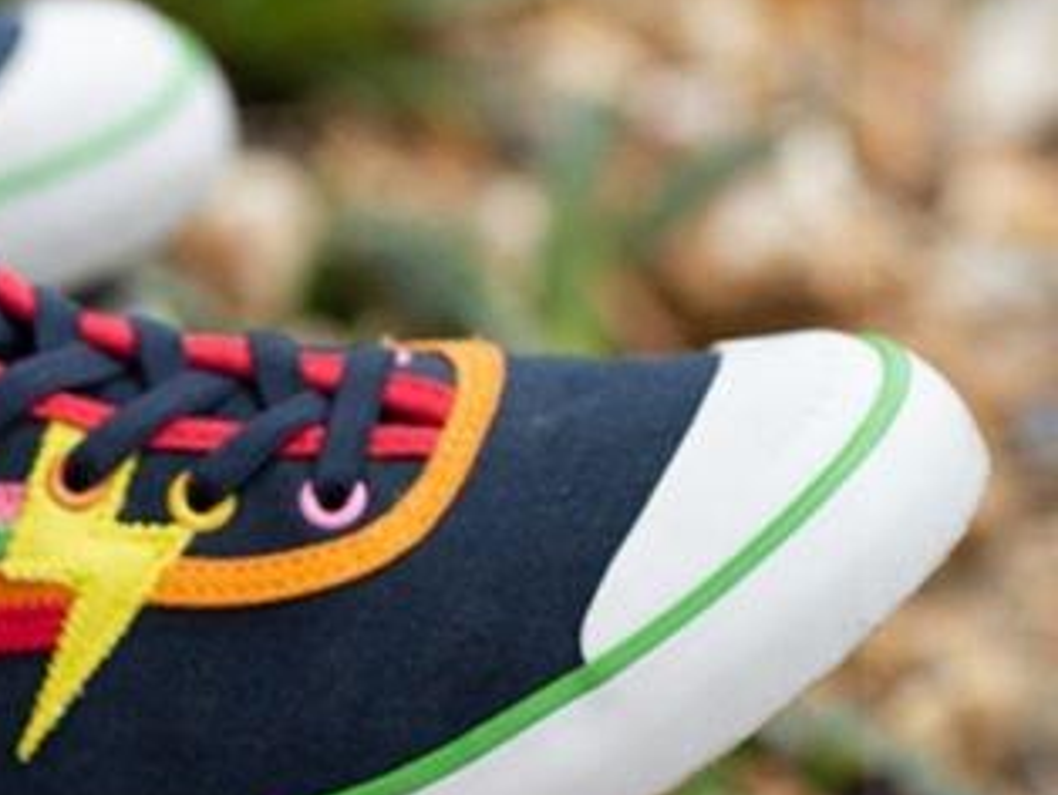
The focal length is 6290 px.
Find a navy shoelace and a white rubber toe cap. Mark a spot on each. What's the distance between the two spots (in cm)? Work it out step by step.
Navy shoelace: at (129, 385), depth ≈ 77.6 cm
White rubber toe cap: at (803, 486), depth ≈ 75.3 cm
Difference across the image ≈ 8.1 cm
Depth difference = 77.6 − 75.3 = 2.3 cm
Total distance = √(difference across the image² + depth difference²) = √(8.1² + 2.3²) = 8.4 cm
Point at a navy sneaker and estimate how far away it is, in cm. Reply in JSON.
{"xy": [227, 594], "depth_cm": 75.7}
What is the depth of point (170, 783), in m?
0.76
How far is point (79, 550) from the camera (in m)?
0.76
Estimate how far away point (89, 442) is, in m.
0.76
